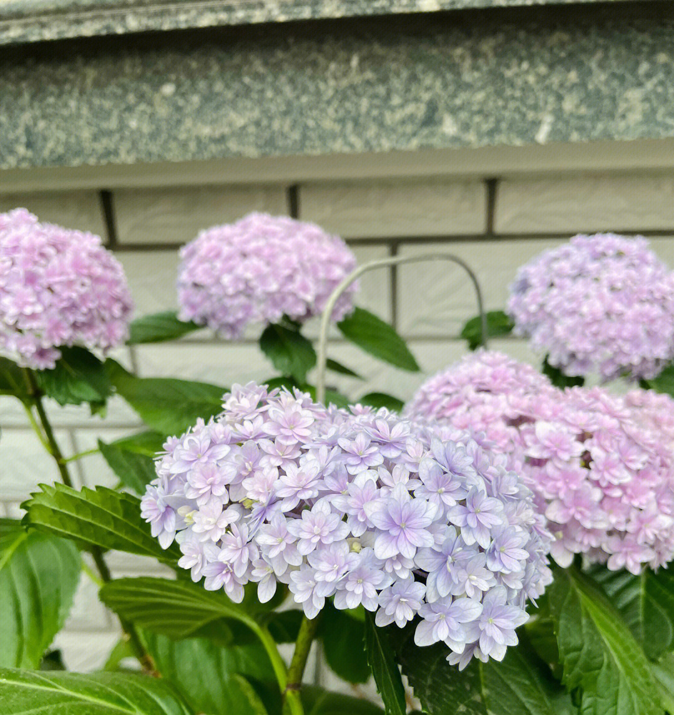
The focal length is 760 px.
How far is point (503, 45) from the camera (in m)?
0.60
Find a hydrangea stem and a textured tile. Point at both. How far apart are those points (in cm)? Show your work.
Hydrangea stem: pixel (68, 482), depth ~ 56.7 cm
Textured tile: pixel (395, 207), depth ~ 76.2 cm
Difference across the image ~ 35.5 cm
Depth difference = 76.2 - 56.7 = 19.5 cm
Distance = sqrt(difference across the image**2 + depth difference**2) = sqrt(35.5**2 + 19.5**2) = 40.5 cm
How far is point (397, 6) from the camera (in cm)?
57.7
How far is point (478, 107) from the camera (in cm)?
61.5
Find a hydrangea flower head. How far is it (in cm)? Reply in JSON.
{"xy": [353, 515], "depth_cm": 34.0}
